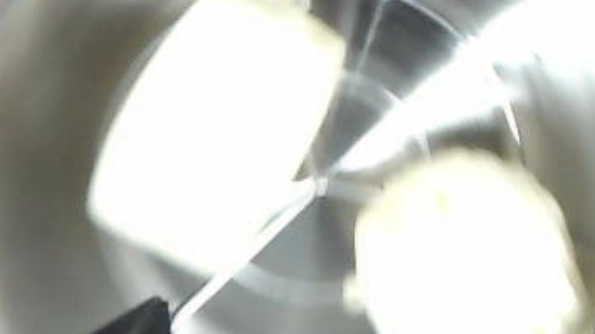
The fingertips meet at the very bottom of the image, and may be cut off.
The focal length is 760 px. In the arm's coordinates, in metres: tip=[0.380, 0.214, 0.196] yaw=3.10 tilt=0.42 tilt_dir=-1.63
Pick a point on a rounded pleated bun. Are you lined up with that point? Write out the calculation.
Rounded pleated bun: pixel (473, 277)
Spot straight below the gripper: (384, 278)
Error right in the picture ≈ 0.020 m
Error up in the picture ≈ 0.001 m
Picture right, in the arm's axes = (cos(yaw), sin(yaw)) = (cos(3.10), sin(3.10)) = (-0.999, 0.042)
Picture up, in the arm's axes = (-sin(yaw), cos(yaw)) = (-0.042, -0.999)
Move = error right × picture right + error up × picture up = 0.020 × (-0.999, 0.042) + 0.001 × (-0.042, -0.999) = (-0.020, 0.000) m
Target = tip + move = (0.380, 0.214) + (-0.020, 0.000) = (0.360, 0.214) m
Distance to move = √((-0.020)² + 0.000²) = 0.02000 m
Lined up (within 0.02 m)? 0.02000 ≥ 0.02, so no
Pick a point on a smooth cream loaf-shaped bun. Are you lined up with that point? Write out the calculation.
Smooth cream loaf-shaped bun: pixel (214, 128)
Spot straight below the gripper: (384, 278)
Error right in the picture ≈ -0.034 m
Error up in the picture ≈ 0.033 m
Picture right, in the arm's axes = (cos(yaw), sin(yaw)) = (cos(3.10), sin(3.10)) = (-0.999, 0.042)
Picture up, in the arm's axes = (-sin(yaw), cos(yaw)) = (-0.042, -0.999)
Move = error right × picture right + error up × picture up = -0.034 × (-0.999, 0.042) + 0.033 × (-0.042, -0.999) = (0.033, -0.034) m
Target = tip + move = (0.380, 0.214) + (0.033, -0.034) = (0.413, 0.180) m
Distance to move = √(0.033² + (-0.034)²) = 0.047 m
Lined up (within 0.02 m)? 0.047 ≥ 0.02, so no
